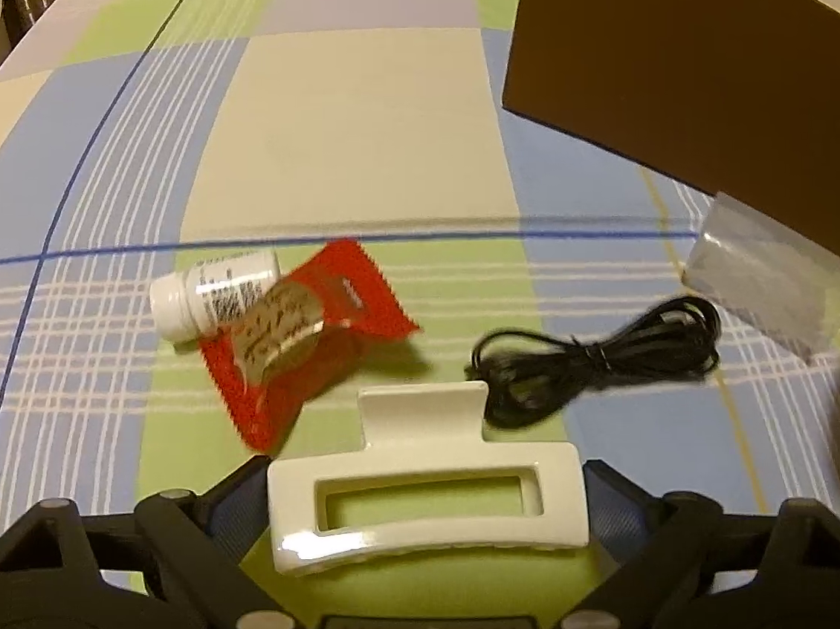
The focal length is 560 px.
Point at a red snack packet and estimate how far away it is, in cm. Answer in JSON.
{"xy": [317, 321], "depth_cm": 16.4}
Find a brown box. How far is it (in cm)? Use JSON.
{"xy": [689, 33], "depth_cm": 18.8}
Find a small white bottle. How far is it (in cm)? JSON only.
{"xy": [206, 298], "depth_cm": 17.9}
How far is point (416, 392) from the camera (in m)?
0.142
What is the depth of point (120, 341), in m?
0.191
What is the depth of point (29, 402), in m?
0.173
